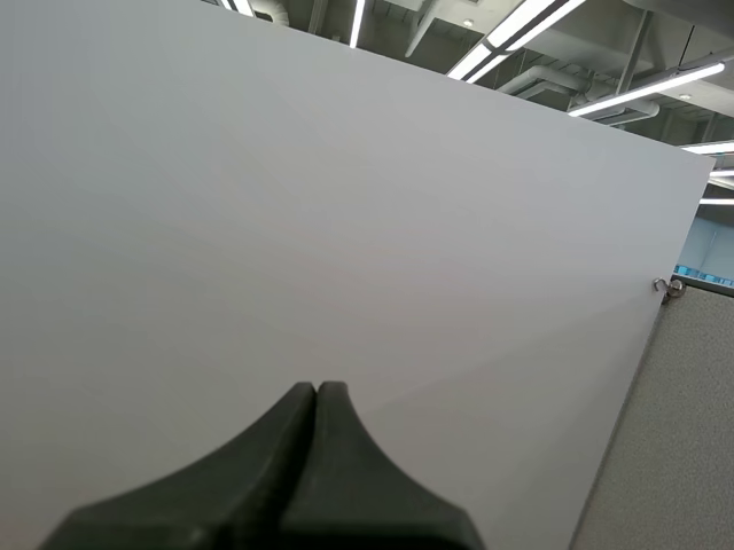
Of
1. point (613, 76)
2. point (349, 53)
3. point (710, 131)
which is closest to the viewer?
point (349, 53)

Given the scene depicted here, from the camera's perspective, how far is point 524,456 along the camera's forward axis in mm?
560

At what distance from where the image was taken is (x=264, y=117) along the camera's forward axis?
443 millimetres

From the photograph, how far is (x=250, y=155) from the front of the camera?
0.450 meters

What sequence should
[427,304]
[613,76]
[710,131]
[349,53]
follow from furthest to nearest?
[710,131], [613,76], [427,304], [349,53]

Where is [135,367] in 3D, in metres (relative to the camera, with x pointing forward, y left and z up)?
(0.496, 0.263, -0.099)

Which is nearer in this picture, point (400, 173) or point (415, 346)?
point (400, 173)

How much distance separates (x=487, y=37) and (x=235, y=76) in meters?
2.908

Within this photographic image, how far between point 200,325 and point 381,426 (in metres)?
0.242

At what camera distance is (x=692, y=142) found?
4778 mm

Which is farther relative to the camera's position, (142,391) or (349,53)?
(142,391)

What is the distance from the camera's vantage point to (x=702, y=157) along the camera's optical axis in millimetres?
488

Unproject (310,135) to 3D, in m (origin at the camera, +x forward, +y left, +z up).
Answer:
(0.449, 0.060, 0.146)

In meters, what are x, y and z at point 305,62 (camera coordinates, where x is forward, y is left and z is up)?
(0.433, 0.063, 0.213)

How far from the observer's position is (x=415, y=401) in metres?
0.531

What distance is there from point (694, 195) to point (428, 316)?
0.329 m

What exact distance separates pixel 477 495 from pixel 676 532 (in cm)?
21.2

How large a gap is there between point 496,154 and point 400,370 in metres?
0.263

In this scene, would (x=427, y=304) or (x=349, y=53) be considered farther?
(x=427, y=304)

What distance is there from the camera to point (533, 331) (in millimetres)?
520

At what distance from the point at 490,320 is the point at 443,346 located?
2.44 inches

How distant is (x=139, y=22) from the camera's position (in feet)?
1.370

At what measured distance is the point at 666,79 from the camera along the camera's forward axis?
2.878 m
